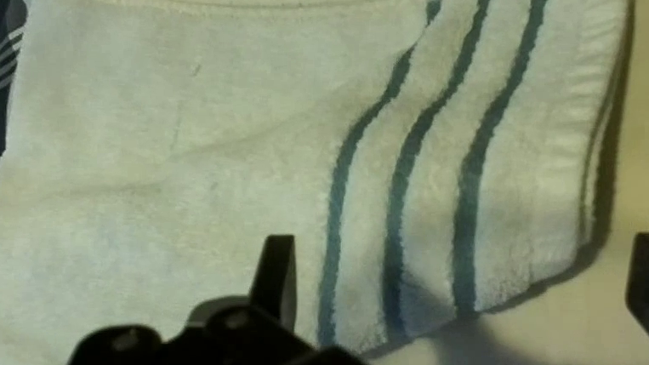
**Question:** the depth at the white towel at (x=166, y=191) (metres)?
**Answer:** 0.288

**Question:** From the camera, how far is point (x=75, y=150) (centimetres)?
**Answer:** 36.4

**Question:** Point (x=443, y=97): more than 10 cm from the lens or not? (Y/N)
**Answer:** Y

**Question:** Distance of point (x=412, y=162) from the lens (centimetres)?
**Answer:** 21.3

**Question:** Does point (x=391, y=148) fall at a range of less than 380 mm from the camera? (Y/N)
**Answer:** Y

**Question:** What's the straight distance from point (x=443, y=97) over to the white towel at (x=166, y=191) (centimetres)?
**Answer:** 13.3

